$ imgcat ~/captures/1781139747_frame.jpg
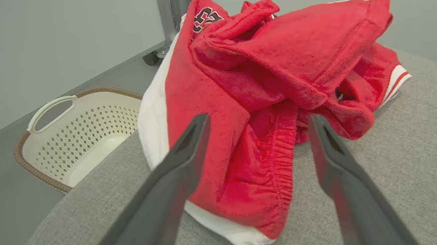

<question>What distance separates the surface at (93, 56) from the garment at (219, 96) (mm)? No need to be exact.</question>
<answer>699mm.</answer>
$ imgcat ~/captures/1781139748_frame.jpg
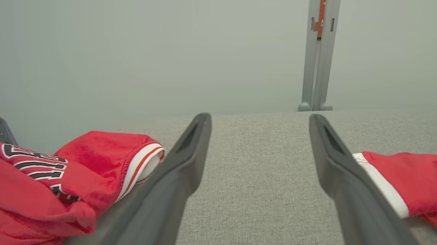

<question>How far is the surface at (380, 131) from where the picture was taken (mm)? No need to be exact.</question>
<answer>361mm.</answer>
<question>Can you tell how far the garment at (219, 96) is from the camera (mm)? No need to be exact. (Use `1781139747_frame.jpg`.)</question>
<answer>152mm.</answer>
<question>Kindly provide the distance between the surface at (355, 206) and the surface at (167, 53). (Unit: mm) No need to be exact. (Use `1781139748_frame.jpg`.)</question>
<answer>705mm.</answer>
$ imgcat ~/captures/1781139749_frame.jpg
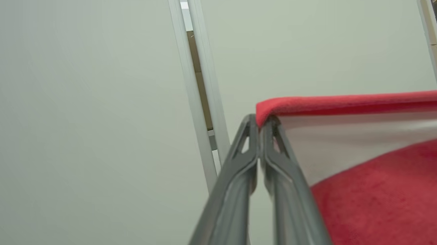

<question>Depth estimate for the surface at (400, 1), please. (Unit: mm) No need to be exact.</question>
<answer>903mm.</answer>
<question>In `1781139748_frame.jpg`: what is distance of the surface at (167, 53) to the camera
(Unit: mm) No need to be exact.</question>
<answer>708mm.</answer>
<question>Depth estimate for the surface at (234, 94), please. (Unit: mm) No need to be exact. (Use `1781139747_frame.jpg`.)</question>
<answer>159mm.</answer>
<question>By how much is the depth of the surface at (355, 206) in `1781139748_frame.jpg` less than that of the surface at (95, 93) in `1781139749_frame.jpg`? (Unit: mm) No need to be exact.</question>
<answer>593mm.</answer>
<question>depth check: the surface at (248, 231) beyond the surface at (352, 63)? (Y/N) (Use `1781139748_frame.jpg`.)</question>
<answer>N.</answer>
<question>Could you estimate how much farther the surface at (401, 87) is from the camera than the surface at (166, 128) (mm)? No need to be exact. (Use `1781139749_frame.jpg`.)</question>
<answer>175mm.</answer>
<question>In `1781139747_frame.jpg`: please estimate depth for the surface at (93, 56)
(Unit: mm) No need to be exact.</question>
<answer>731mm.</answer>
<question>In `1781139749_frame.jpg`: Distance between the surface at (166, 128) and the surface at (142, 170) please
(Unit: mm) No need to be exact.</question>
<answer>121mm.</answer>
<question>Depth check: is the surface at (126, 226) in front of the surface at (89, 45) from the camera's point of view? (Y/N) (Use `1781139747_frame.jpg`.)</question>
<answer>Y.</answer>
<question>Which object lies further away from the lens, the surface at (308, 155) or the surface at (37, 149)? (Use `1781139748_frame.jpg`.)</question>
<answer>The surface at (37, 149).</answer>
